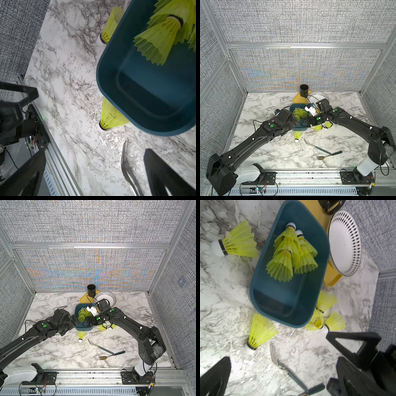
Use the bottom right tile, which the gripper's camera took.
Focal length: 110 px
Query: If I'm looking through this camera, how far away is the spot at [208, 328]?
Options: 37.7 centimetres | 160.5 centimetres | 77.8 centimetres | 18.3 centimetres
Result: 18.3 centimetres
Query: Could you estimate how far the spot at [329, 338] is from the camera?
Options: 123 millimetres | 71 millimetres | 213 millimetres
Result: 213 millimetres
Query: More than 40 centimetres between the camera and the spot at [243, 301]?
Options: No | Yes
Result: No
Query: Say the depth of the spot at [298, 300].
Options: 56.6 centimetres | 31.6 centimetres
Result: 31.6 centimetres
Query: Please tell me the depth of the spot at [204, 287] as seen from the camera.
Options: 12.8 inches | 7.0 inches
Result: 7.0 inches
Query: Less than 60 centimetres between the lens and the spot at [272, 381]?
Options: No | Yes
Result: Yes
